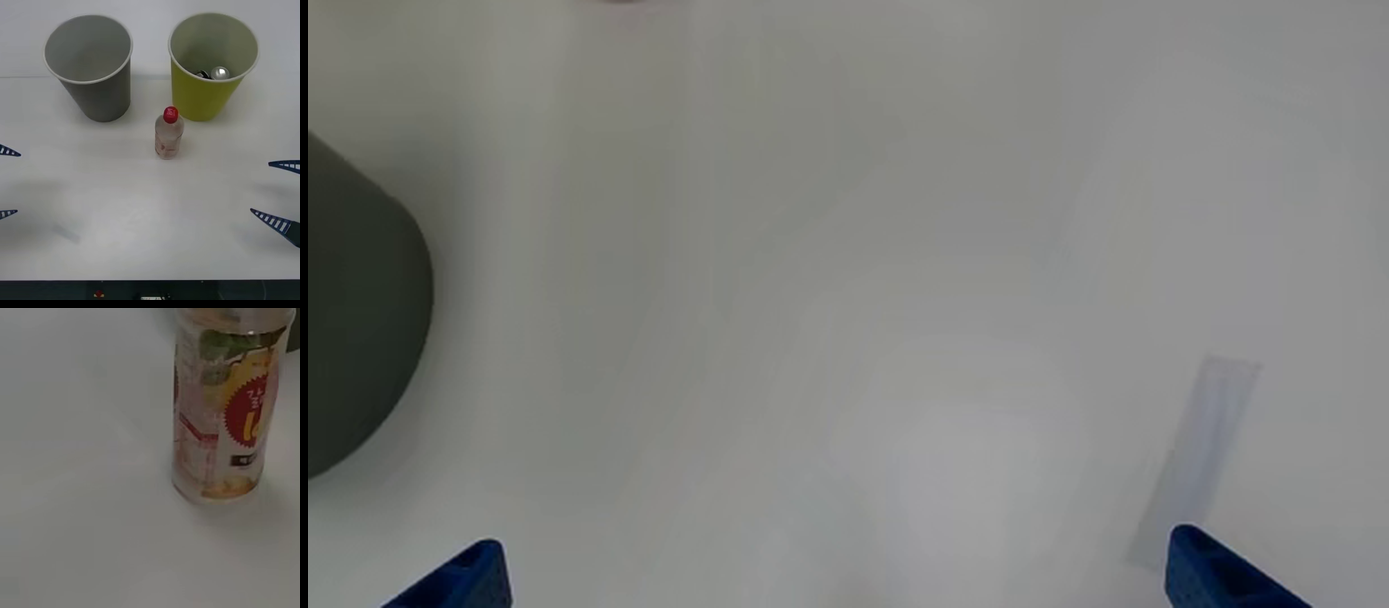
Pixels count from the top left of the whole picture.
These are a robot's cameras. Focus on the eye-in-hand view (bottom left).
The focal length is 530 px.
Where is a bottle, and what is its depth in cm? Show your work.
Position in the image: (232, 339)
Opposite edges: (176, 328), (289, 330)
Size in pixels = sqrt((289 - 176)^2 + (330 - 328)^2) = 113 px
Real size ≈ 6.3 cm
Distance = focal length * real size / size in pixels = 530 * 6.3 / 113 = 29.5 cm
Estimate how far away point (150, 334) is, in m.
0.54
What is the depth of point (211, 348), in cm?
28.8
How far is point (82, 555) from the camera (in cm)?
35.3
